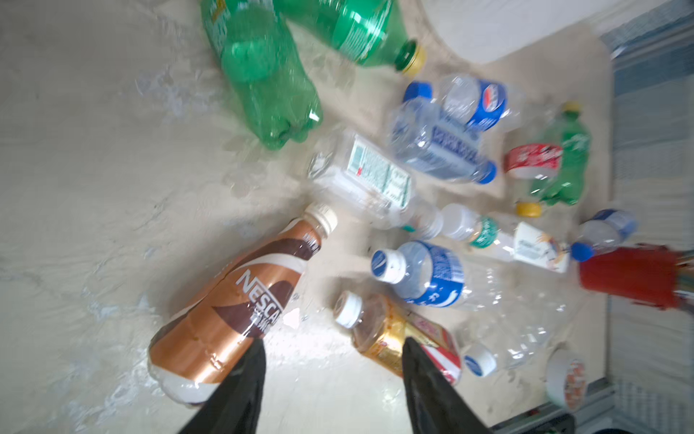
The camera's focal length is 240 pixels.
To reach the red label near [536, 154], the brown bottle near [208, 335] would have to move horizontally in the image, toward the right.
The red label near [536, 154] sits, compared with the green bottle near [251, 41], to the right in the photo.
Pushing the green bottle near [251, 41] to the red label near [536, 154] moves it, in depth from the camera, farther
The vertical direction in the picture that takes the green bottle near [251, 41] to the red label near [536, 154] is down.
